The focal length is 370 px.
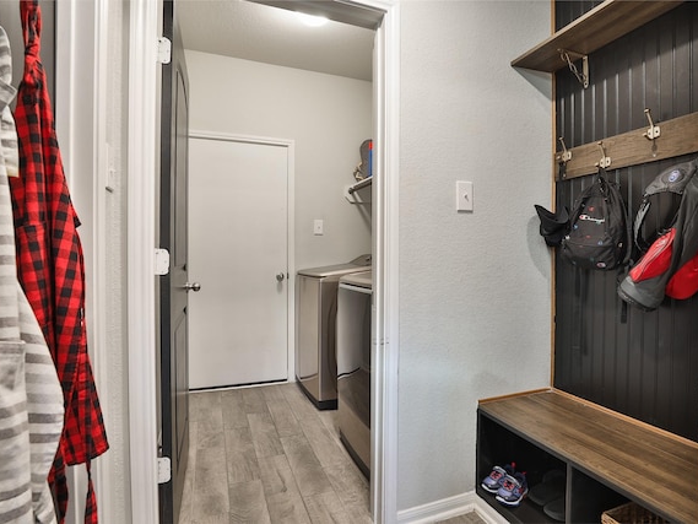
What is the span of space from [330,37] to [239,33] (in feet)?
2.10

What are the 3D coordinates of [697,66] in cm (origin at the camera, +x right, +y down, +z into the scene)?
(115, -64, 122)

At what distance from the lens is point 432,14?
1507 millimetres

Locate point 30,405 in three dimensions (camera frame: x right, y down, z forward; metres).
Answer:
(-0.39, 0.17, 0.45)

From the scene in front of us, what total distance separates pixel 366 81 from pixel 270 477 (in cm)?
312

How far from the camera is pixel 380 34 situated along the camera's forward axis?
4.79 ft

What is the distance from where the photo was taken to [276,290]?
122 inches

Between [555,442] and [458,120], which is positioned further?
[458,120]

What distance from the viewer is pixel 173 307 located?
144 cm

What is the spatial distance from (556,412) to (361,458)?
3.05 feet

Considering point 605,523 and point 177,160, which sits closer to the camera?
point 605,523

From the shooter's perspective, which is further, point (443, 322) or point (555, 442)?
point (443, 322)

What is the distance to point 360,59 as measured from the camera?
2.96 meters

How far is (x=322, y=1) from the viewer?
1360 millimetres

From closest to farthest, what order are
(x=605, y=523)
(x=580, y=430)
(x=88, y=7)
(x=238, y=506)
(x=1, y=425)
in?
(x=1, y=425) < (x=88, y=7) < (x=605, y=523) < (x=580, y=430) < (x=238, y=506)

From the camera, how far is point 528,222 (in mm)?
1690

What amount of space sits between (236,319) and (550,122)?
8.20 feet

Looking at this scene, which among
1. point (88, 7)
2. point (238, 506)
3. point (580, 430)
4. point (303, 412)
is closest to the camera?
point (88, 7)

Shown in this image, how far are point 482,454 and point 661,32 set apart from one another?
1762 mm

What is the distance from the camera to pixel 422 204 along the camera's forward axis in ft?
4.93

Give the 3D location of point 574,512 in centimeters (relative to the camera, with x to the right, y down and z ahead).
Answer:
(74, 83, 122)

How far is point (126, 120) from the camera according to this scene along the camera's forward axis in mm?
1154

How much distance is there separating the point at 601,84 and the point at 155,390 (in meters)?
2.08
